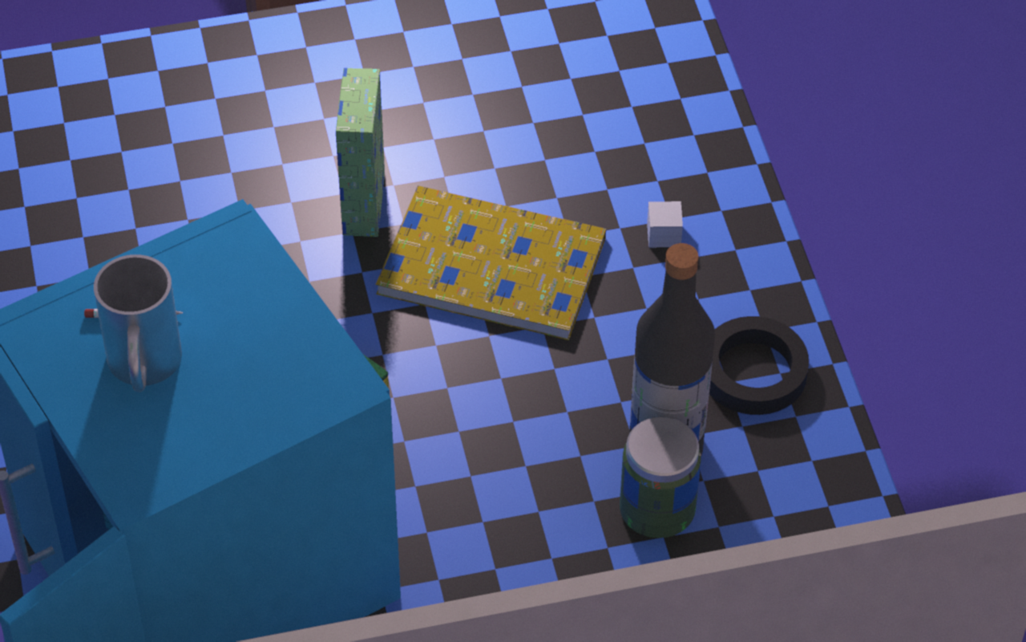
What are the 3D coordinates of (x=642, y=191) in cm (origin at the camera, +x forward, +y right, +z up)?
(293.7, 14.2, 14.2)

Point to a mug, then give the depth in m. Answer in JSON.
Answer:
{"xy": [138, 320], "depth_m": 2.290}

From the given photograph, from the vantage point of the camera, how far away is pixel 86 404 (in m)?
2.349

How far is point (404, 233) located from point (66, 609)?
0.746 metres

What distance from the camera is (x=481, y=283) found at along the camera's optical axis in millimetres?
2833

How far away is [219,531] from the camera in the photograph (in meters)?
2.351

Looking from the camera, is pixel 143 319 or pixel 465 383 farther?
pixel 465 383

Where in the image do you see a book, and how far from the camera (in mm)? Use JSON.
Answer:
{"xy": [491, 262], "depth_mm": 2851}

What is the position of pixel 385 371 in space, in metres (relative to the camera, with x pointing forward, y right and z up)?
(2.750, -0.130, -0.051)

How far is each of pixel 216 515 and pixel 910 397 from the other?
1721 mm

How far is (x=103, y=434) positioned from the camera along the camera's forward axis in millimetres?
2329

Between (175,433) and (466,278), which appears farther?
(466,278)

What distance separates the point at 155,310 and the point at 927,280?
6.298 feet

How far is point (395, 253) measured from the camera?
285.8 cm

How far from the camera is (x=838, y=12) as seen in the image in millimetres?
4318

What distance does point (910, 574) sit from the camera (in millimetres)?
2276

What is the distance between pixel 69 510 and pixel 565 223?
62.1cm

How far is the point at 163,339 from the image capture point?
2.326 meters

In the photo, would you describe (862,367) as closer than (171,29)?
No
